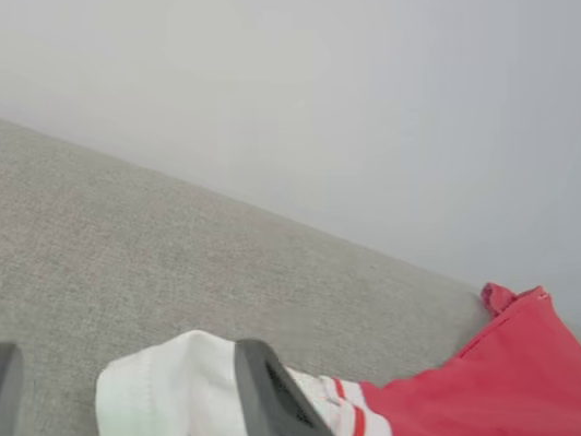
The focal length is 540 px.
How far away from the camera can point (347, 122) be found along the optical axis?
576 mm

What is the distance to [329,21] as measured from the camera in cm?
52.8

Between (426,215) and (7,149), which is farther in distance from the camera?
(426,215)

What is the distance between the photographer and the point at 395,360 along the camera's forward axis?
29.8cm

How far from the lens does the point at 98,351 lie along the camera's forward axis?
0.686 ft

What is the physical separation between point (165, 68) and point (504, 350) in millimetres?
378

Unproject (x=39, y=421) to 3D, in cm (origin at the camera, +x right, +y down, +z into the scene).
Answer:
(-8.6, 7.2, 17.1)

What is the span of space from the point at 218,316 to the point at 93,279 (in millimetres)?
65

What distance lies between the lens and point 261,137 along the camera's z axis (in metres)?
0.572

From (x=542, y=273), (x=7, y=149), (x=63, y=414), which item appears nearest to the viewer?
(x=63, y=414)

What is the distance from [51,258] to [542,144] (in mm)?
511

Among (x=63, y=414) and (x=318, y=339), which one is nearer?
(x=63, y=414)

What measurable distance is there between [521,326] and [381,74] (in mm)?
289

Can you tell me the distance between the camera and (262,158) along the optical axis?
584 mm

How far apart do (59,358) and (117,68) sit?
0.391 m

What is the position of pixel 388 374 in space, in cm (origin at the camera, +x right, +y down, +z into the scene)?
(4.7, 7.8, 28.5)

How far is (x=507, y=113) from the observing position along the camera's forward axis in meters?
0.589

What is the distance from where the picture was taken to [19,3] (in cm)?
48.1

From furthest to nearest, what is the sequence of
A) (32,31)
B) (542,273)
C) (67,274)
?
(542,273) → (32,31) → (67,274)

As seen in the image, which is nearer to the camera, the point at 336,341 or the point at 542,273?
the point at 336,341

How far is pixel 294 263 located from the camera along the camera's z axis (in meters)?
0.345

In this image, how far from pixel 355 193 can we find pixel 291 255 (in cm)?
27.0

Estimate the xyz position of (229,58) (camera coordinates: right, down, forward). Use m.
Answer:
(-0.059, -0.151, 0.532)
